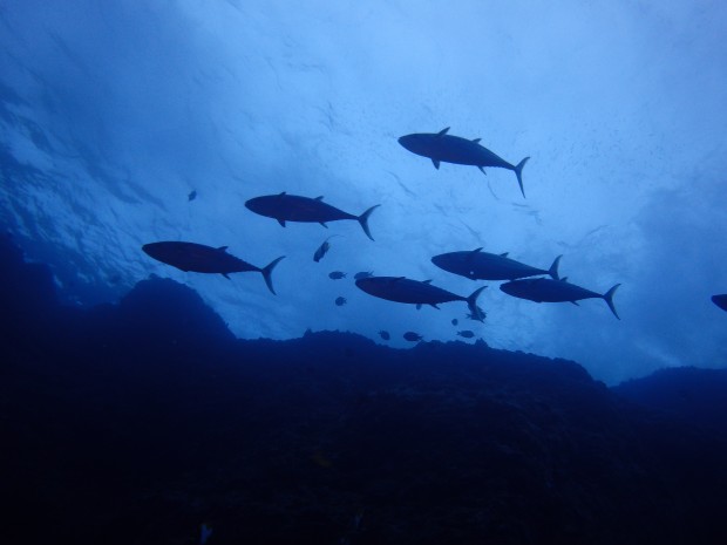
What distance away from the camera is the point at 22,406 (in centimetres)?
820

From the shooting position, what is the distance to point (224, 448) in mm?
7750

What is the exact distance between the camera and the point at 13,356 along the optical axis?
11258 millimetres

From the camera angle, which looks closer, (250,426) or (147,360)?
(250,426)

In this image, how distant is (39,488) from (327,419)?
16.8 ft

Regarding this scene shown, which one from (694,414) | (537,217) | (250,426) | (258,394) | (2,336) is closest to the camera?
(250,426)

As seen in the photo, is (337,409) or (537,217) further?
(537,217)

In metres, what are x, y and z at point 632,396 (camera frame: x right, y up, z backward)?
(16.28, -7.52, -22.61)

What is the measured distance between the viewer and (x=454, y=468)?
5070 mm

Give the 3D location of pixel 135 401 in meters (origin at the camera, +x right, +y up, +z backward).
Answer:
(-6.28, -3.55, -10.28)

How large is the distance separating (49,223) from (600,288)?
4933 centimetres

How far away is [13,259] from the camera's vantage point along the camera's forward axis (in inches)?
818

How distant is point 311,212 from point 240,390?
809cm

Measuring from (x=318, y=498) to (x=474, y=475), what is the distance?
2.04 m

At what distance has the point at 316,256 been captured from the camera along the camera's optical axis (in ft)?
32.8

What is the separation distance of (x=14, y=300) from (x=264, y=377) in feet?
51.2

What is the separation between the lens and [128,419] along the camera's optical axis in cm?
914

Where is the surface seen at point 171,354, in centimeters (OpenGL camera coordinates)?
(-748, -320, -1458)

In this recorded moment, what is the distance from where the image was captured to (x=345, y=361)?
1424 cm

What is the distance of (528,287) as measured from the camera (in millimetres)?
4605

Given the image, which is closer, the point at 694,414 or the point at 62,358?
the point at 62,358

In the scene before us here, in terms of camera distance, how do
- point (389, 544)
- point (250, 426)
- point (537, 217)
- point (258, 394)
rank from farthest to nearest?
point (537, 217) > point (258, 394) > point (250, 426) > point (389, 544)

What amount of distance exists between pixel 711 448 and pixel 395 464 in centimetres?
967
